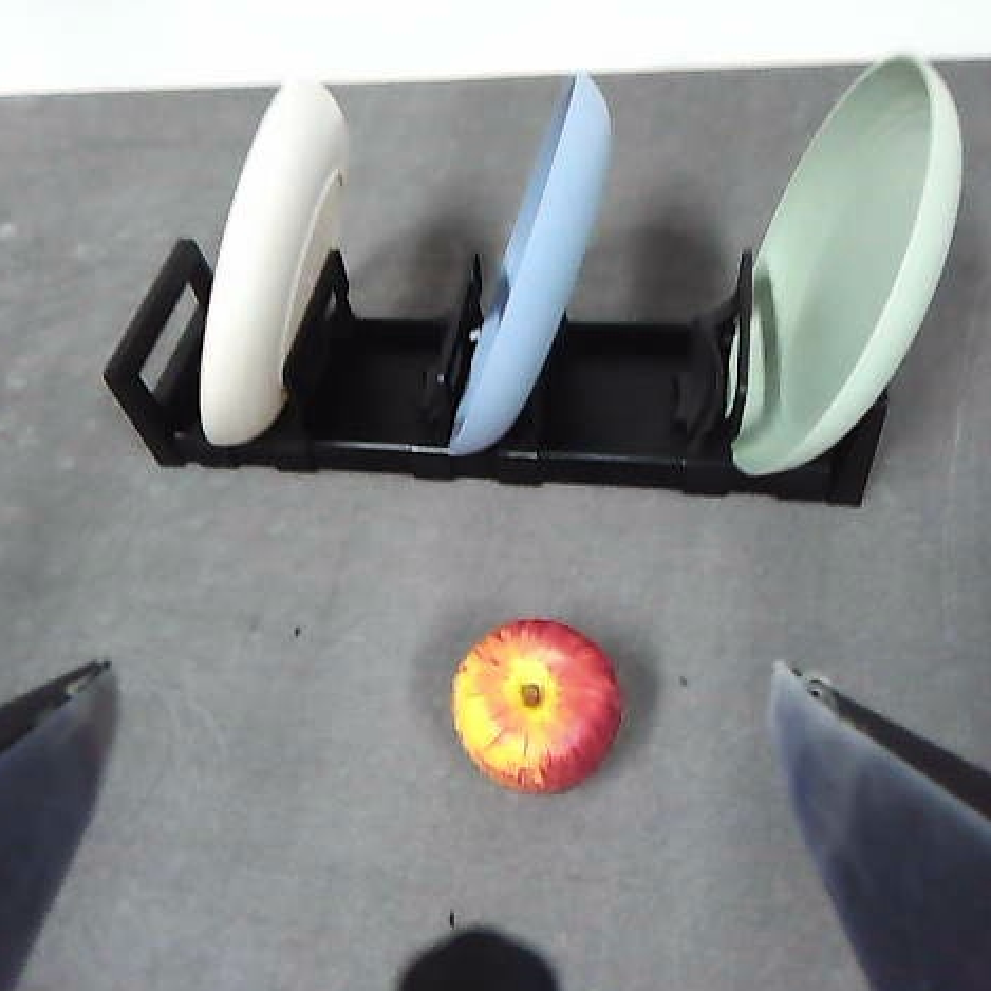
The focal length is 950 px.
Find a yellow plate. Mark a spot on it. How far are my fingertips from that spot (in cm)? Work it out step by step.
Where the fingertips would meet: at (465, 687), depth ≈ 13.4 cm
Yellow plate: at (275, 254), depth ≈ 43.6 cm
Ahead = object depth - fingertip depth = 43.6 - 13.4 = 30.2 cm
Right of the fingertips ≈ -8.7 cm
Down from the fingertips ≈ -14.0 cm
Total distance = √(ahead² + right² + down²) = √(30.2² + (-8.7)² + (-14.0)²) = 34.4 cm
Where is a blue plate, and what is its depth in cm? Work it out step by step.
Position in the image: (533, 254)
Edge pixels: (473, 454), (601, 94)
Span in pixels = √((601 - 473)² + (454 - 94)²) = 382 px
Physical span ≈ 17.3 cm
Depth = focal length × physical span / span in pixels = 950 × 17.3 / 382 = 43.0 cm
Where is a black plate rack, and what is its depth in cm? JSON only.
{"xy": [410, 423], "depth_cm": 56.3}
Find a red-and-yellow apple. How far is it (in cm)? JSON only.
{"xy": [535, 704], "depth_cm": 39.0}
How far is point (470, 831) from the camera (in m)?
0.422
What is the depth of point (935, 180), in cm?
36.1
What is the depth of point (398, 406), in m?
0.573
